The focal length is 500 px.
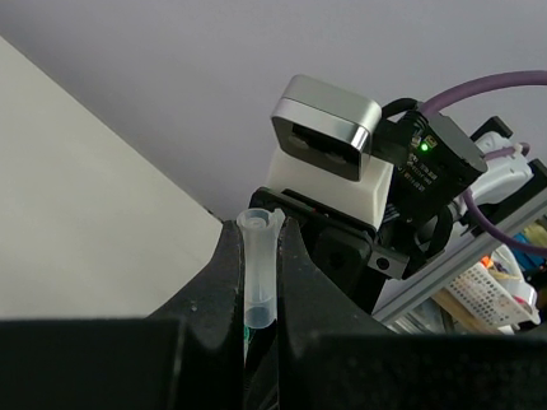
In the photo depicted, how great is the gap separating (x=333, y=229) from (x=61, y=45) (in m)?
0.738

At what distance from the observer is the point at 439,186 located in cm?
27.7

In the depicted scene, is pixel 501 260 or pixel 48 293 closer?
pixel 48 293

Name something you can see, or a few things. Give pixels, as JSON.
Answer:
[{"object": "cap", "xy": [260, 271]}]

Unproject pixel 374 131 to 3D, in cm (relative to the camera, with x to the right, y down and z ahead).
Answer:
(4.1, -3.0, 20.3)

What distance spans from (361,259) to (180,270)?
0.504 metres

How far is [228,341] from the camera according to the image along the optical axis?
6.8cm

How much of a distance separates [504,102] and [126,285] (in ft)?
1.957

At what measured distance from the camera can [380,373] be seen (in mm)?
34

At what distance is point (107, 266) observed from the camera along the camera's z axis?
1.968 ft

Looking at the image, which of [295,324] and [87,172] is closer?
[295,324]

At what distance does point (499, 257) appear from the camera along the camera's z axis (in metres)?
1.264

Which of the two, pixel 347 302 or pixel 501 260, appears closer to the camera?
pixel 347 302

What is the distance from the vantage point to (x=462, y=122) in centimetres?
76.4

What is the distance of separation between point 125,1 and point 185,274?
430 millimetres

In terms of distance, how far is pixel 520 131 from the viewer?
75.8 cm

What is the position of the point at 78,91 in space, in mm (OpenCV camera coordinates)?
(-332, -193, 829)

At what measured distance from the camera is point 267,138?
82.0 cm
